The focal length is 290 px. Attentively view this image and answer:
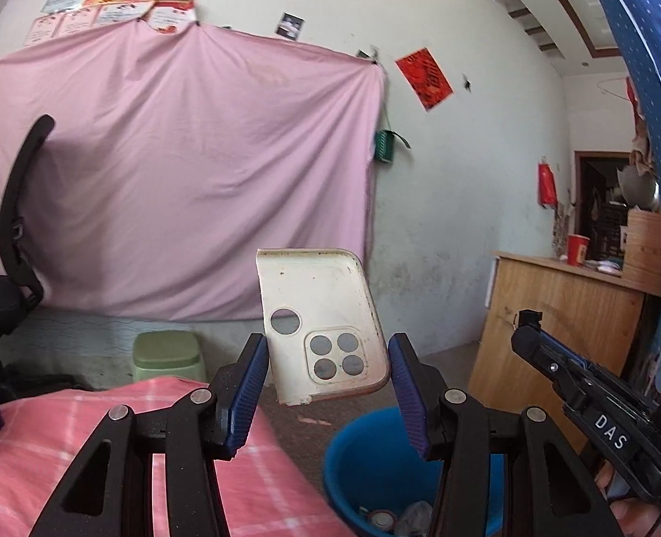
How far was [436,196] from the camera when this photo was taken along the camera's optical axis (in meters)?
1.437

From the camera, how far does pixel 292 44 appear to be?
928 millimetres

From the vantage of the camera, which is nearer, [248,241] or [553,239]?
[248,241]

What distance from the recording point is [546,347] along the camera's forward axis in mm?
126

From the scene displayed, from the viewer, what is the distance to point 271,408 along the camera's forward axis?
1046mm

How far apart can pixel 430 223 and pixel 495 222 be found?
683 millimetres

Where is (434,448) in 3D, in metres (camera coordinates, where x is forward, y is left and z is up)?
(0.061, -0.027, -0.047)

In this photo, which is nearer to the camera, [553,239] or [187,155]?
[187,155]

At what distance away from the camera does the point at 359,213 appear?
1140mm

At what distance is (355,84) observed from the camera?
42.11 inches

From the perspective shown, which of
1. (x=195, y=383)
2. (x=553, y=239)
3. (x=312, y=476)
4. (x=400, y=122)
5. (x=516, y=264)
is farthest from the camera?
(x=553, y=239)

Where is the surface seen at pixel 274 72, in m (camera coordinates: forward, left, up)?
(0.922, 0.215, 0.758)

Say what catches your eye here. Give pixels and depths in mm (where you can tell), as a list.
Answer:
- blue bucket (385, 467): 405 mm
- green stool (166, 356): 759 mm
- pink sheet (173, 184): 859 mm
- wooden cabinet (560, 335)
- pink checked cloth (50, 451)
- dirty cream phone case (319, 321): 125 mm

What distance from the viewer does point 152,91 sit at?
0.742m

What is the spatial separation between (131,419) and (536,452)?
0.351 feet

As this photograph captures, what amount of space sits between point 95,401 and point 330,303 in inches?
13.24

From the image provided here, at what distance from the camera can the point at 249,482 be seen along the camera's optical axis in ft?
0.652

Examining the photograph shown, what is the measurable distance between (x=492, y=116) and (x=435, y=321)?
4.797 ft
